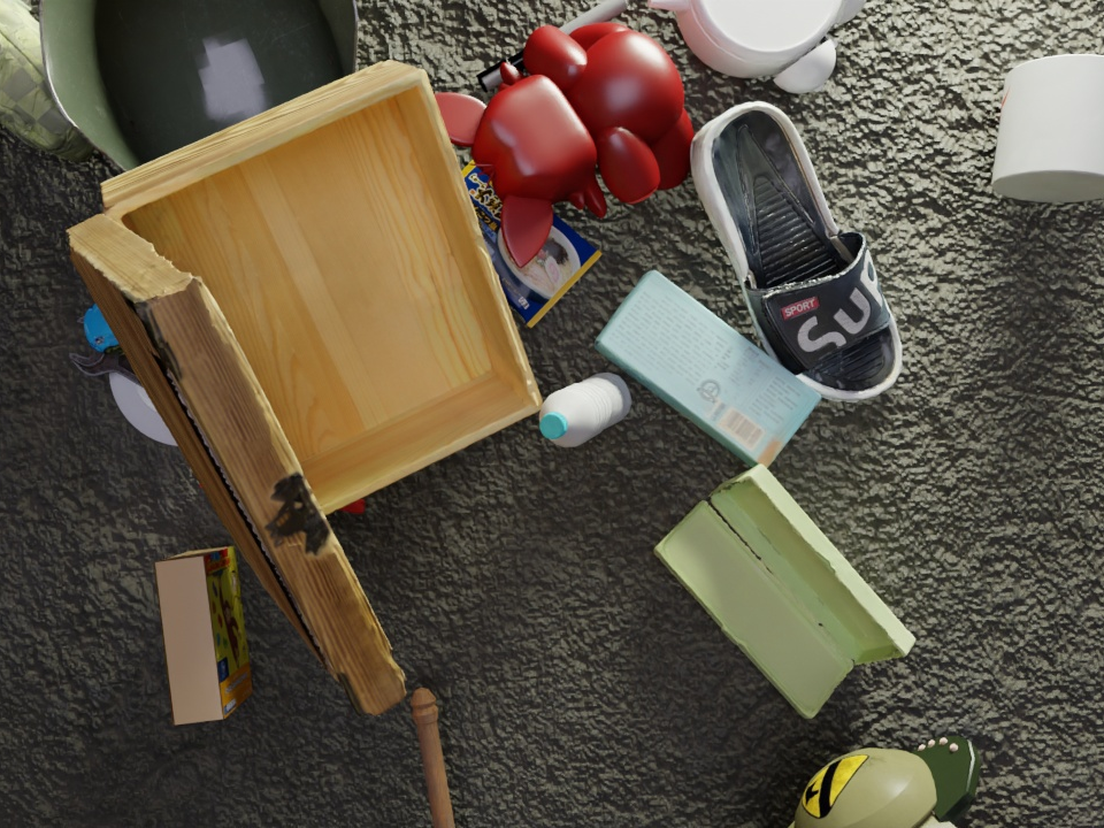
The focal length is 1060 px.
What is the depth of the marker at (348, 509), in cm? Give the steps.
Edge pixels: (197, 487), (366, 508)
Actual size across the line of sight ≈ 14.4 cm
Size in the image = sqrt((366 - 197)^2 + (508 - 487)^2) = 170 px
Depth = focal length * actual size / size in the image = 1060 * 14.4 / 170 = 89.8 cm
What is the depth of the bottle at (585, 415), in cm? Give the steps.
Edge pixels: (540, 431), (629, 390)
Actual size across the line of sight ≈ 7.6 cm
Size in the image = sqrt((629 - 540)^2 + (431 - 390)^2) = 98 px
Depth = focal length * actual size / size in the image = 1060 * 7.6 / 98 = 82.2 cm
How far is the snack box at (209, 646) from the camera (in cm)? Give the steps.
Edge pixels: (194, 550), (215, 720)
Actual size across the line of sight ≈ 13.9 cm
Size in the image = sqrt((215 - 194)^2 + (720 - 550)^2) = 171 px
Depth = focal length * actual size / size in the image = 1060 * 13.9 / 171 = 86.2 cm
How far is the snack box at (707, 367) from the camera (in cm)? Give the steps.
Edge pixels: (620, 305), (793, 436)
Actual size across the line of sight ≈ 17.7 cm
Size in the image = sqrt((793 - 620)^2 + (436 - 305)^2) = 217 px
Depth = focal length * actual size / size in the image = 1060 * 17.7 / 217 = 86.5 cm
